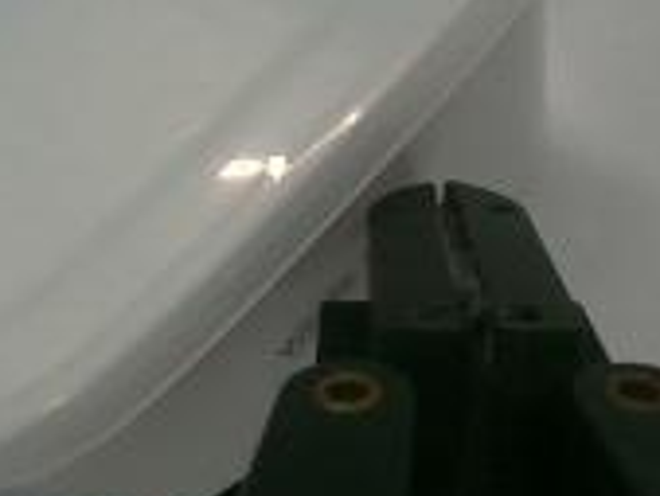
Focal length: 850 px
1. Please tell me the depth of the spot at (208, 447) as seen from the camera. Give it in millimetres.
Measured from the camera, the spot at (208, 447) is 135mm away.
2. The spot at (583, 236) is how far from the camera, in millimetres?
Looking through the camera, the spot at (583, 236) is about 145mm away.
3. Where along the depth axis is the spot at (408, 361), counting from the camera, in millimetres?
Looking through the camera, the spot at (408, 361) is about 79mm away.
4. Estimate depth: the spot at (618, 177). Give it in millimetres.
The distance from the camera to the spot at (618, 177) is 148mm.
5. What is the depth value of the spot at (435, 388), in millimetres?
From the lens, the spot at (435, 388) is about 79mm away.
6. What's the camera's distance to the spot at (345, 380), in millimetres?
In camera coordinates, the spot at (345, 380) has a depth of 74mm.
